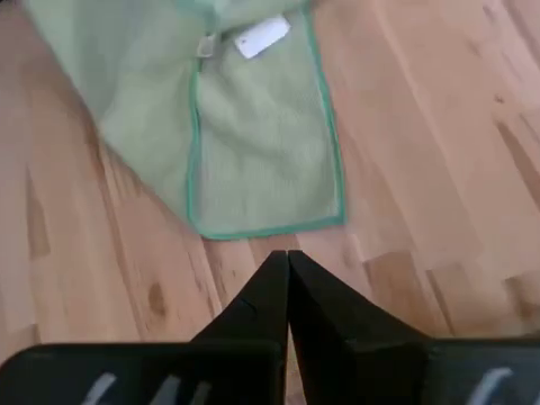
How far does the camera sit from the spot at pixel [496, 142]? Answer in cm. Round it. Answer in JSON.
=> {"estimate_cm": 29}
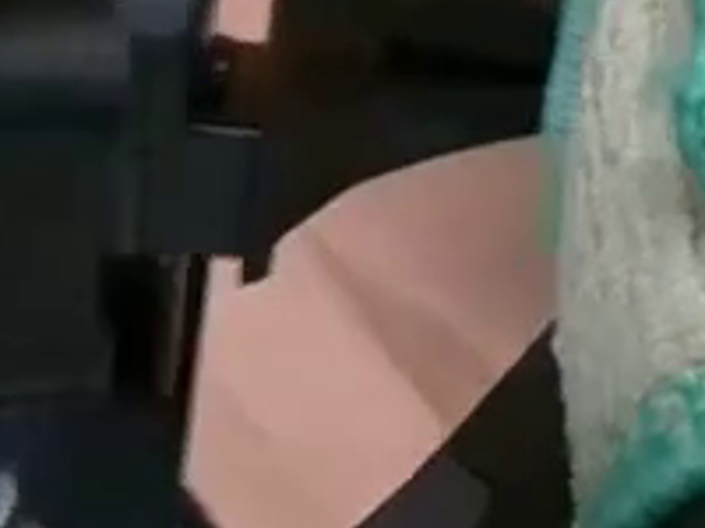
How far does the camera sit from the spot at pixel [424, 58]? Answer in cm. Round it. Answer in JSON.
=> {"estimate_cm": 17}
